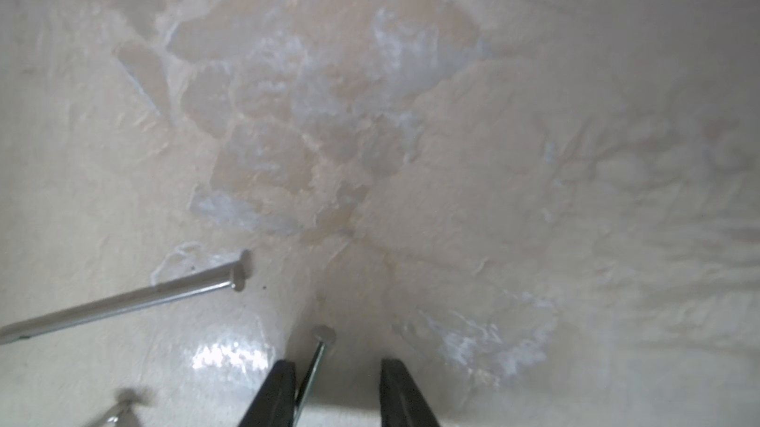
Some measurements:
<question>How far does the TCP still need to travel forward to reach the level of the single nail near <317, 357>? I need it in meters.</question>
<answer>about 0.006 m</answer>
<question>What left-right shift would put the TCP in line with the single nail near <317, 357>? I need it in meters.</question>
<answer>0.007 m left</answer>
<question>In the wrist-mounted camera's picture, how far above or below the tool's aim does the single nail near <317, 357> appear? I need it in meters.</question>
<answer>0.003 m up</answer>
